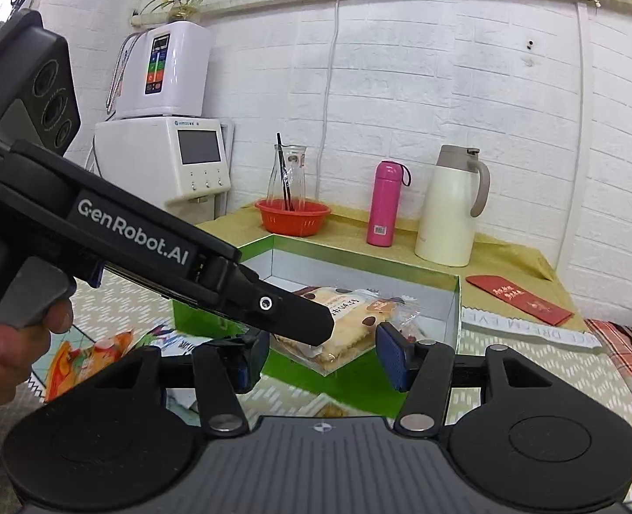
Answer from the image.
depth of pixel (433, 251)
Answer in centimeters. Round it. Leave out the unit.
68

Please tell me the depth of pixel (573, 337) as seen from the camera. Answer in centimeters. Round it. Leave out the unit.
37

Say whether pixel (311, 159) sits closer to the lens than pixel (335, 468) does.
No

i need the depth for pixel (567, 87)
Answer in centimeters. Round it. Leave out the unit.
55

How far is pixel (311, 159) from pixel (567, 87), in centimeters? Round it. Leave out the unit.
72

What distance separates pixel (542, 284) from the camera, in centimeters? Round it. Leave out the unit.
60

